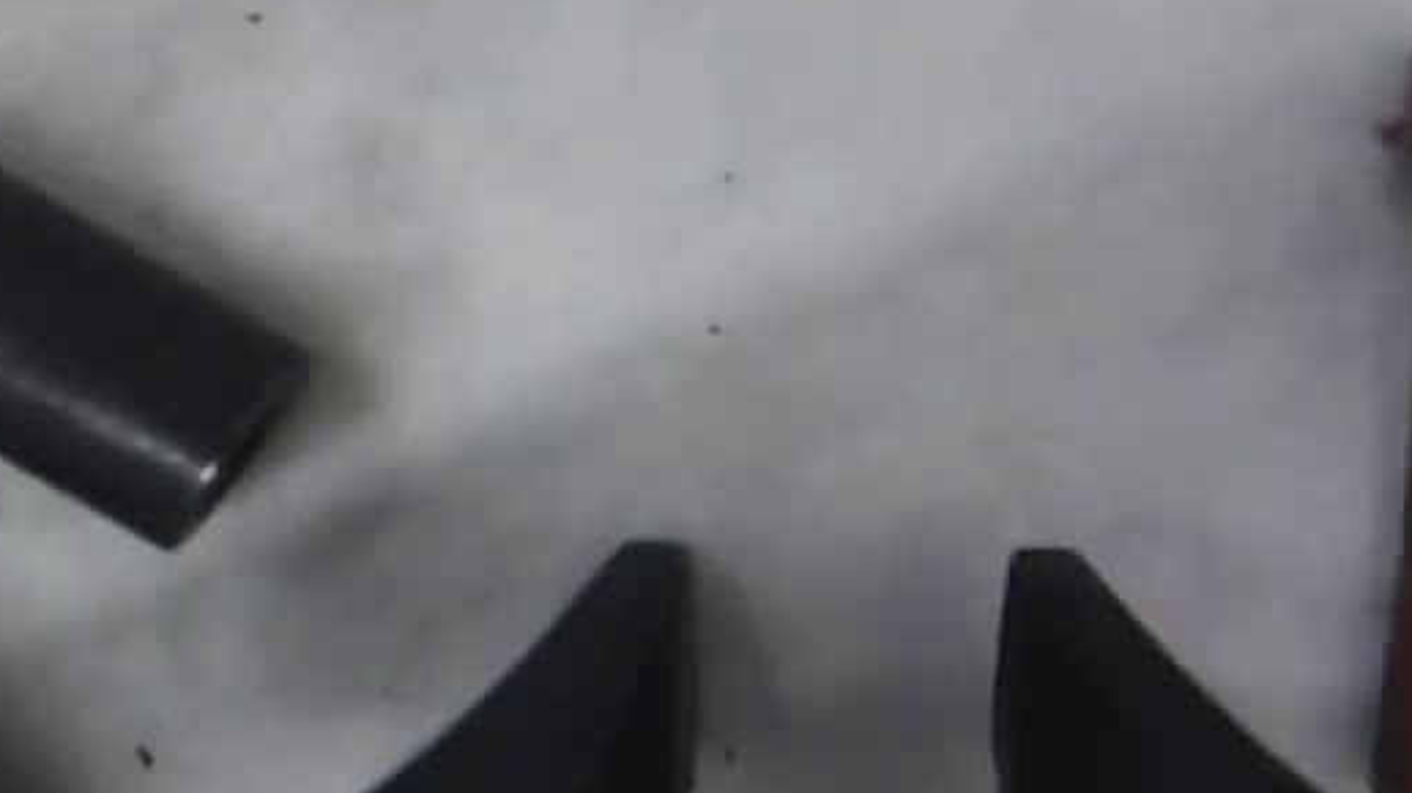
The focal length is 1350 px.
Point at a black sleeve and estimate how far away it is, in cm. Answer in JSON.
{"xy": [116, 395], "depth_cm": 10.1}
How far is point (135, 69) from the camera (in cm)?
11.1
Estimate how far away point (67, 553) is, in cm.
11.4
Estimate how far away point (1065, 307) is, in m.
0.13
